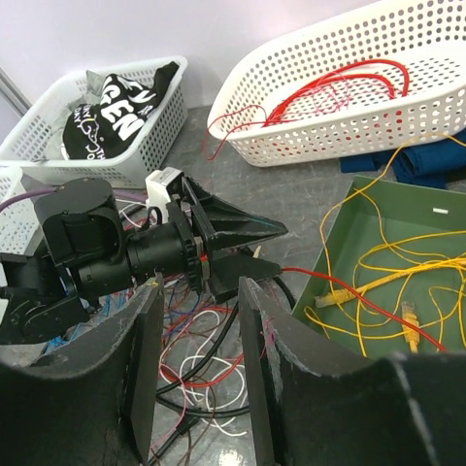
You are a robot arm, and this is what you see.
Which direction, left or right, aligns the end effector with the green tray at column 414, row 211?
right
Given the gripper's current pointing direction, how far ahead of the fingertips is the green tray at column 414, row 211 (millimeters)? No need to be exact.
208
